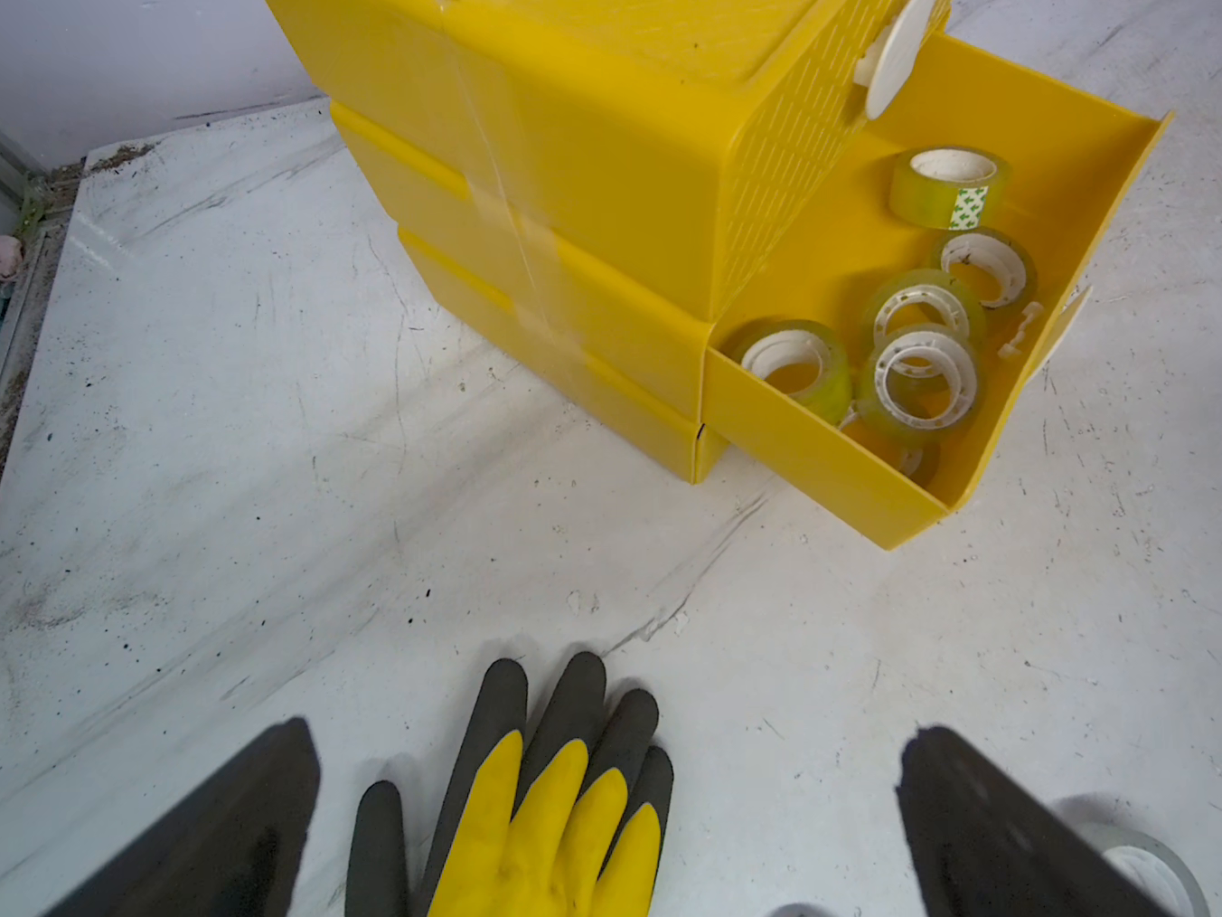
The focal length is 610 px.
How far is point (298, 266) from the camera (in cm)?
43.2
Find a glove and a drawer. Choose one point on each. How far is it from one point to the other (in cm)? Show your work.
Glove: pixel (536, 888), depth: about 24.9 cm
Drawer: pixel (1073, 146), depth: about 26.4 cm
Gap in the image plane: about 37.1 cm
Depth gap = 26.4 - 24.9 = 1.5 cm
Distance = sqrt(gap in the image plane^2 + depth gap^2) = sqrt(37.1^2 + 1.5^2) = 37.1 cm
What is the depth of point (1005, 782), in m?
0.082
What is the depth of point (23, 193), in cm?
51.5
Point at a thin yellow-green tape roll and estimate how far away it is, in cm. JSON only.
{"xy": [946, 184], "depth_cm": 26.8}
